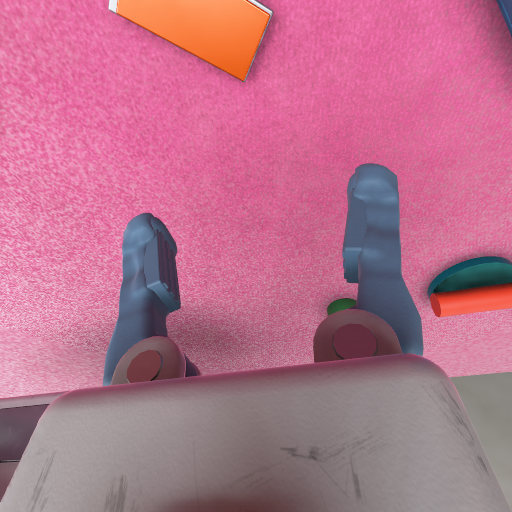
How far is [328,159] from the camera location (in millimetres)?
316

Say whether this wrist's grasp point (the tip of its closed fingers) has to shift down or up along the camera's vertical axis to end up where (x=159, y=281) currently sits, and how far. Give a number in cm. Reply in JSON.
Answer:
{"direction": "down", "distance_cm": 2.7}

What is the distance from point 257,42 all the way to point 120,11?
10.4 centimetres

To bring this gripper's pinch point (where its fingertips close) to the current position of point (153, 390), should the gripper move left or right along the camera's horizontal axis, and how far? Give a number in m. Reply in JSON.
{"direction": "left", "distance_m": 0.017}

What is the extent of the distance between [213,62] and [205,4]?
0.037 metres

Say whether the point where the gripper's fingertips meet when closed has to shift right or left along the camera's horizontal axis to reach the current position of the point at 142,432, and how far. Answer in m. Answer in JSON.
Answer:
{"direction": "left", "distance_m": 0.017}

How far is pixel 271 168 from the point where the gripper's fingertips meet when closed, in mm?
216

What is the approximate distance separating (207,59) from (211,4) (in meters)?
0.035

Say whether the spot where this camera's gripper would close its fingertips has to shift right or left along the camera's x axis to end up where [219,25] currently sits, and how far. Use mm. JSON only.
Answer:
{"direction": "left", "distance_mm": 27}

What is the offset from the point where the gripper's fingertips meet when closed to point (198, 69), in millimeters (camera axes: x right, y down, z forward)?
(-49, -143, 135)

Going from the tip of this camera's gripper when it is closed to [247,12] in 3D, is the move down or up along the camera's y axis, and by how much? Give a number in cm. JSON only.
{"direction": "up", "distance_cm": 16.3}

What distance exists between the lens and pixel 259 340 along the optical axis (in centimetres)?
58.8

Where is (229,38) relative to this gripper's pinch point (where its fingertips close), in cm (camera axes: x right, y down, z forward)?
(-2.0, -15.2, 11.1)

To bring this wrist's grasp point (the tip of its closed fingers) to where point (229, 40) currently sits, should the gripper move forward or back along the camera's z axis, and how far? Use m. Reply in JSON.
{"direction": "forward", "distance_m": 0.111}

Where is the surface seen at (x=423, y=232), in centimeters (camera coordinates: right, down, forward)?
(21.9, -3.1, 38.8)

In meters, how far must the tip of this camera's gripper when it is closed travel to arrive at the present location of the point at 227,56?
0.188

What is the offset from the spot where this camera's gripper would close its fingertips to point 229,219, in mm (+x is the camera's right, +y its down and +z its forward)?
(-33, -28, 251)

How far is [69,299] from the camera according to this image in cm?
49.3

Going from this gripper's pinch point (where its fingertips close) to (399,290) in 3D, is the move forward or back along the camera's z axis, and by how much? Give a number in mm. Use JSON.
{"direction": "back", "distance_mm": 50}

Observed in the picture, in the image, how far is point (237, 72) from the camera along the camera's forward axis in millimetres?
249
